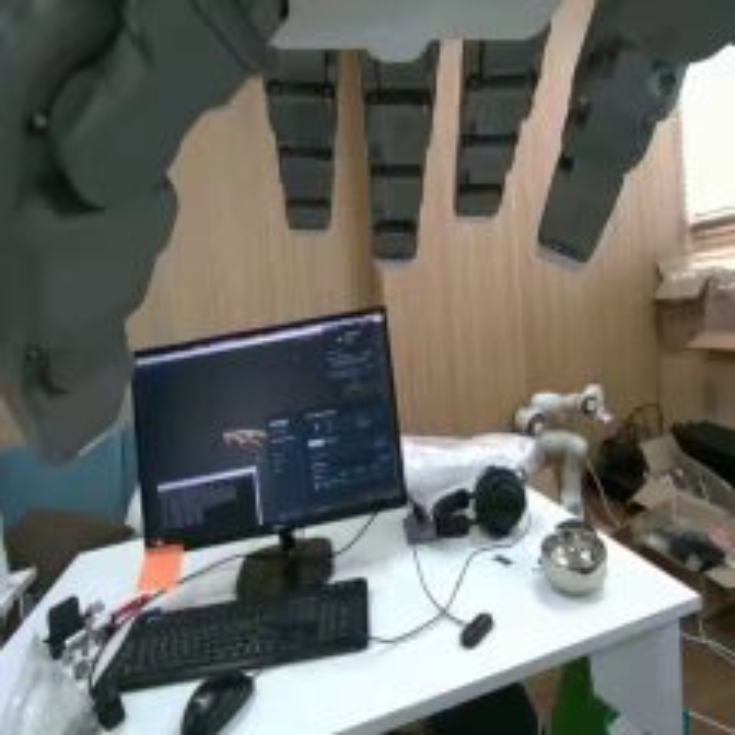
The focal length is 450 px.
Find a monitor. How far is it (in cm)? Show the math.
Location: (273, 431)
Edge pixels: (138, 453), (393, 410)
Apparent span = √((393 − 138)² + (453 − 410)²) = 259 px
True span ≈ 52.6 cm
Depth = focal length × true span / apparent span = 450 × 52.6 / 259 = 91.4 cm
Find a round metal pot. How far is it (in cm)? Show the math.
Location: (572, 559)
Edge pixels: (552, 584), (598, 538)
Apparent span = √((598 − 552)² + (584 − 538)²) = 65 px
True span ≈ 11.1 cm
Depth = focal length × true span / apparent span = 450 × 11.1 / 65 = 76.8 cm
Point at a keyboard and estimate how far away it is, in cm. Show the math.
Location: (247, 631)
Edge pixels: (110, 657), (364, 609)
Apparent span = √((364 − 110)² + (657 − 609)²) = 258 px
True span ≈ 43.7 cm
Depth = focal length × true span / apparent span = 450 × 43.7 / 258 = 76.2 cm
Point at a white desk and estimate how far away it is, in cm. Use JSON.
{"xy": [490, 608], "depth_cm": 76.6}
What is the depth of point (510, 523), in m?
0.963
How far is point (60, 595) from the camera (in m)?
1.001
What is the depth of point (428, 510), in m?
1.058
